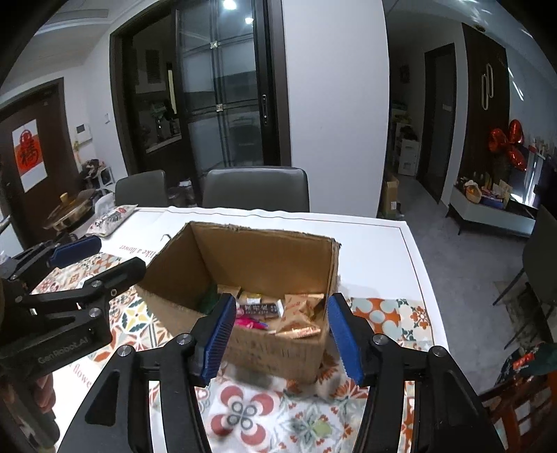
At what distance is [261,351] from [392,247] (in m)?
0.42

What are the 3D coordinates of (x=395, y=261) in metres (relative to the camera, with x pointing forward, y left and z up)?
(0.436, -0.258, -0.049)

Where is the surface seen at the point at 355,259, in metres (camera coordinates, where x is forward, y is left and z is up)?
(0.453, -0.163, -0.043)

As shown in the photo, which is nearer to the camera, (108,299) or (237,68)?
(108,299)

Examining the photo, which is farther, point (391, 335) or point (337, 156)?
point (337, 156)

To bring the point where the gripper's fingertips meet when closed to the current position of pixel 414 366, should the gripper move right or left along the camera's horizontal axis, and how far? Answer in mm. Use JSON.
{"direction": "right", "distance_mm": 52}

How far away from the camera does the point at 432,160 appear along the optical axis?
2313 mm

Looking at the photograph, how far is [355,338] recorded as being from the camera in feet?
0.27

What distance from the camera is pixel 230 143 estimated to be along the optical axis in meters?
1.42

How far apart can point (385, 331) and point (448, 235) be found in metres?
1.99

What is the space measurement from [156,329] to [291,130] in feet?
4.01

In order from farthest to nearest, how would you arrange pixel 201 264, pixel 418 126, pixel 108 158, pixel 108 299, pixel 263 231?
pixel 418 126, pixel 108 158, pixel 201 264, pixel 263 231, pixel 108 299

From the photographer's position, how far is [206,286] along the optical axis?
1.267ft

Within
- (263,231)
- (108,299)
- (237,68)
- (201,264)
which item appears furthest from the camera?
(237,68)

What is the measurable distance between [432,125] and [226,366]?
11.527ft

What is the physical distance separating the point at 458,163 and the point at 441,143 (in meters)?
0.61

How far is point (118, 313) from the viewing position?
1.133ft

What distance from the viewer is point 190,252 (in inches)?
12.96

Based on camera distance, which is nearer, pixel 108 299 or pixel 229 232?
pixel 108 299

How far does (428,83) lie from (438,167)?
129.9 cm

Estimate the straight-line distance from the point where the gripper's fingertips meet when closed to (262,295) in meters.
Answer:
0.26

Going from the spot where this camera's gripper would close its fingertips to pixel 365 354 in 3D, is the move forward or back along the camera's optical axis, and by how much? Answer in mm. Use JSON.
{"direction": "back", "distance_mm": 57}

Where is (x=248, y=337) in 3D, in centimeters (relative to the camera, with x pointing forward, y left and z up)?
(17.9, 3.1, -8.8)

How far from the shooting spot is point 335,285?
210 mm

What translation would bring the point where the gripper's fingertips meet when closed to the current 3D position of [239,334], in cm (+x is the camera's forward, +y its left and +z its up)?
(5.1, 3.9, -4.9)

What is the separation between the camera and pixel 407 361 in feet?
0.22

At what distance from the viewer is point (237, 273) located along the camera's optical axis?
1.184ft
